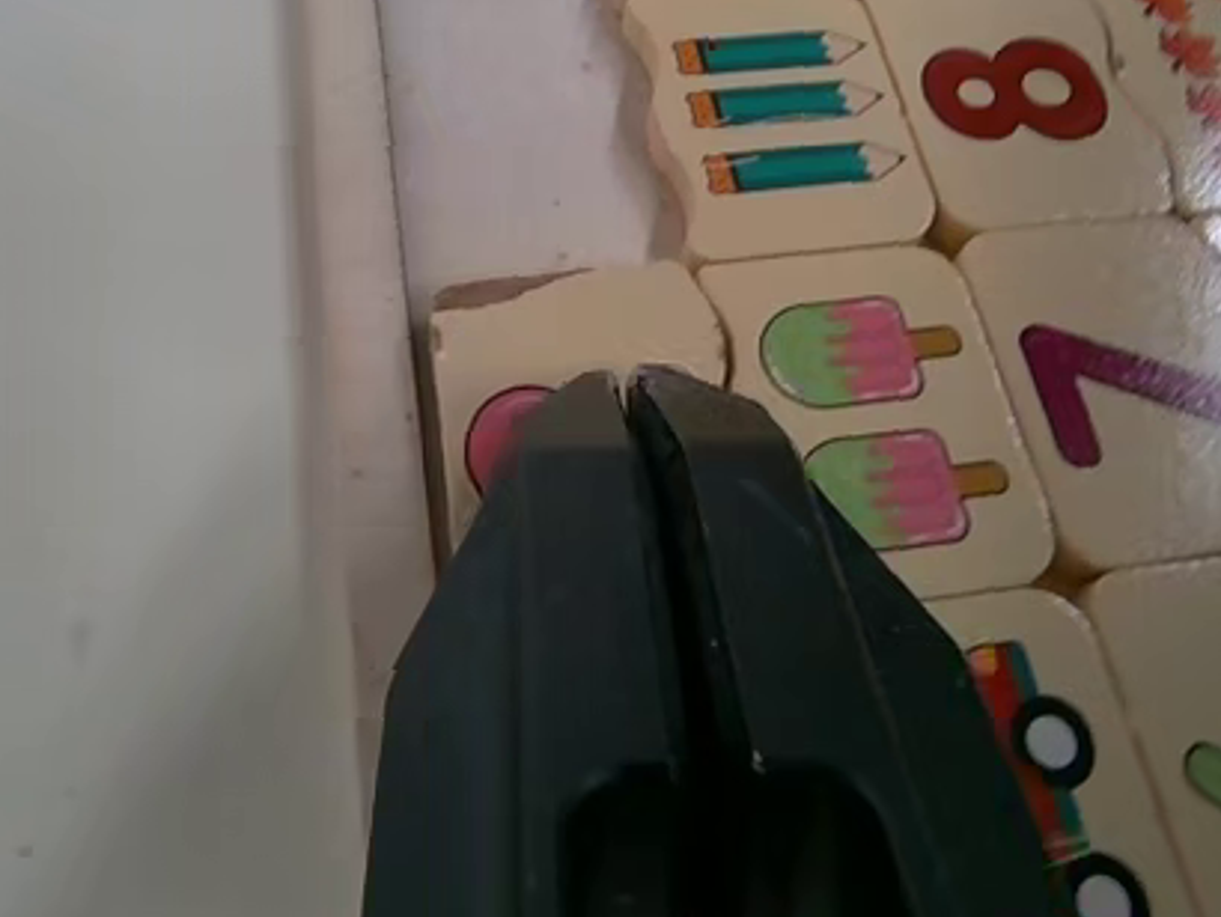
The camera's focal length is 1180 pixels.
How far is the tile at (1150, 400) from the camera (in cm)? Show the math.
Actual size ≈ 3.5 cm
Endpoints: (1088, 224), (1204, 553)
Apparent size = √((1204 − 1088)² + (553 − 224)²) = 349 px
Depth = focal length × actual size ÷ apparent size = 1180 × 3.5 ÷ 349 = 11.8 cm
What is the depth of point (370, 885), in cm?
5.5
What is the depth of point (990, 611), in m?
0.10
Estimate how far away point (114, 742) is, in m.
0.10
